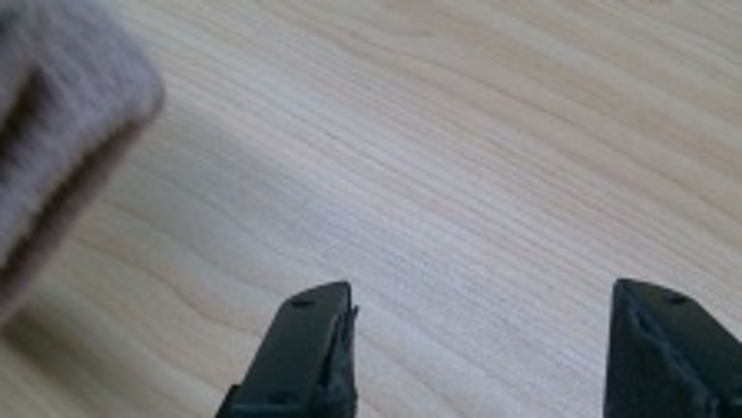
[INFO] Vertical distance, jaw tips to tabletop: 3.0 in
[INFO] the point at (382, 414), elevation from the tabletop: 0.0 in
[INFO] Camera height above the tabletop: 6.9 in
